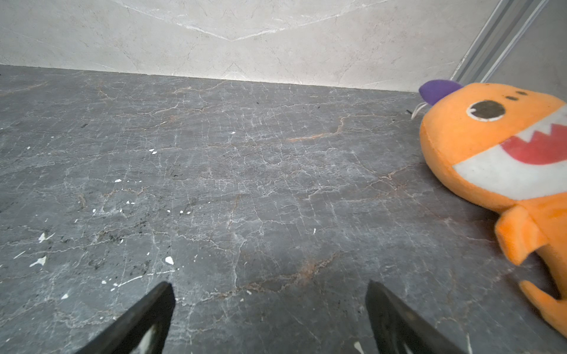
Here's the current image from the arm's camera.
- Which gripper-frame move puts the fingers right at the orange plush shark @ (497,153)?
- 17.8 centimetres to the right; 3.3 centimetres up; 8.9 centimetres forward
